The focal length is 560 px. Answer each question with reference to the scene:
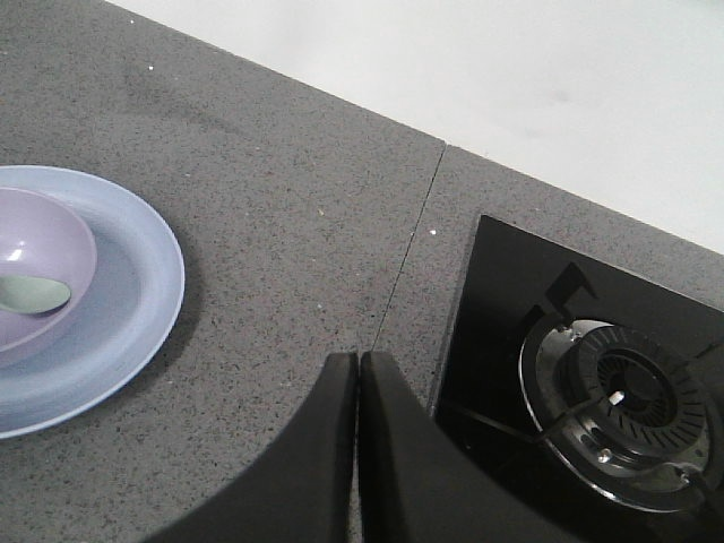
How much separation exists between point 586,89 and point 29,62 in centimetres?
55.3

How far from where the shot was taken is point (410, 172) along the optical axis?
59.8cm

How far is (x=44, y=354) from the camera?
14.28 inches

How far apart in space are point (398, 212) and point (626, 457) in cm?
28.4

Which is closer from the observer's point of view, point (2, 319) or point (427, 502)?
point (427, 502)

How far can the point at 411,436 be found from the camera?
0.274 feet

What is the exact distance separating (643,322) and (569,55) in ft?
0.861

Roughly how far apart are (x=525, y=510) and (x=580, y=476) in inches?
14.99

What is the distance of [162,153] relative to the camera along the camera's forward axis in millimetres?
525

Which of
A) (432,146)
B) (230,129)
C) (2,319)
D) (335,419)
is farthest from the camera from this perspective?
(432,146)

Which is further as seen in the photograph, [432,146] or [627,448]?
[432,146]

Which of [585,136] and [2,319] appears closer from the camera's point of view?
[2,319]

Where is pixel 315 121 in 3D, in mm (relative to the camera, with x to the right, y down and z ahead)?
(-54, -144, 616)

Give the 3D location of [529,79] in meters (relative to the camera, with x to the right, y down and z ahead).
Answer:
(0.168, -0.175, 0.572)

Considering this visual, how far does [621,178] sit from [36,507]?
59.2cm

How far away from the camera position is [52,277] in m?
0.394

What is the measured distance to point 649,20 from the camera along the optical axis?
0.506 metres

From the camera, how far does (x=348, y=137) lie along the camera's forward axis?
612 millimetres

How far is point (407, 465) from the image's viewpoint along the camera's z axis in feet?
0.247

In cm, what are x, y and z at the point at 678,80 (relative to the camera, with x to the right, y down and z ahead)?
(29.3, -16.1, 53.0)

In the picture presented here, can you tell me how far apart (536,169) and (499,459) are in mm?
354

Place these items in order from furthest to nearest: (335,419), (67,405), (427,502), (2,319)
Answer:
1. (2,319)
2. (67,405)
3. (335,419)
4. (427,502)

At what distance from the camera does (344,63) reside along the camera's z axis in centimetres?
62.6
